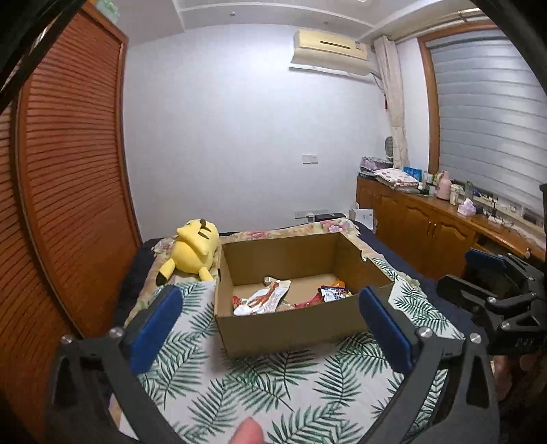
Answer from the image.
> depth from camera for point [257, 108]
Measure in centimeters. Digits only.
183.6
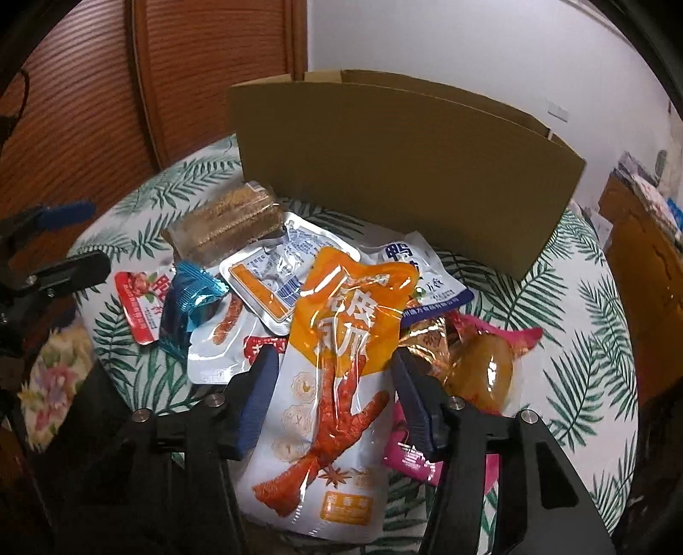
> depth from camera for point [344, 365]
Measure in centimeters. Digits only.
12.9
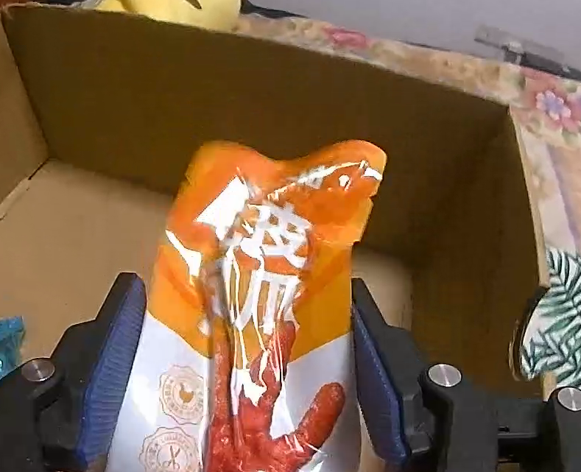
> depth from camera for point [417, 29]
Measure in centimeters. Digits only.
176.1
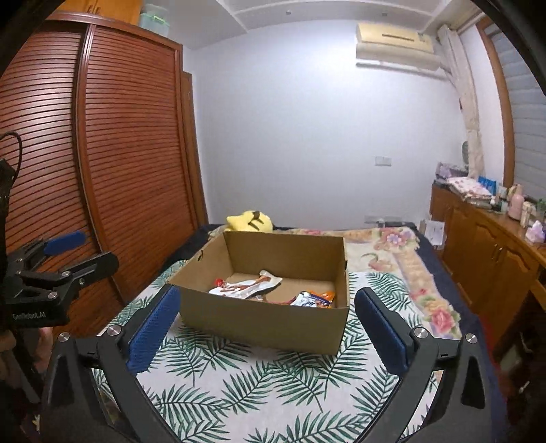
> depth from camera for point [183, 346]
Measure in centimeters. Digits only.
34.0
